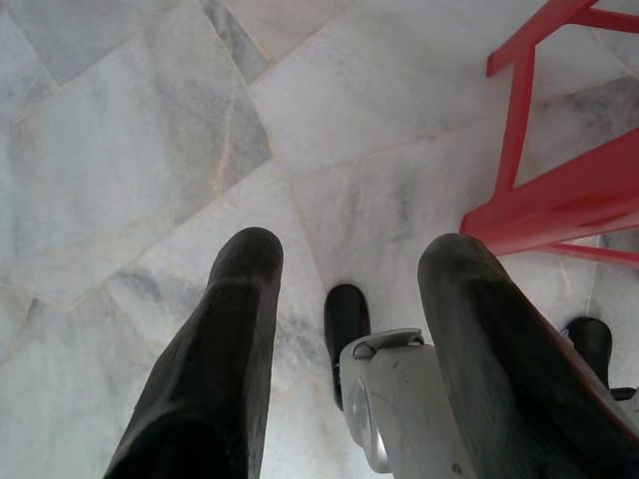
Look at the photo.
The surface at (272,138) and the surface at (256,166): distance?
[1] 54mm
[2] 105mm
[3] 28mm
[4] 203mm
[1]
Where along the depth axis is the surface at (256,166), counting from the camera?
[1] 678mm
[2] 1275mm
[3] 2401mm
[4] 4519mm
[1]
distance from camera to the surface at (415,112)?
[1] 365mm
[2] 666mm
[2]
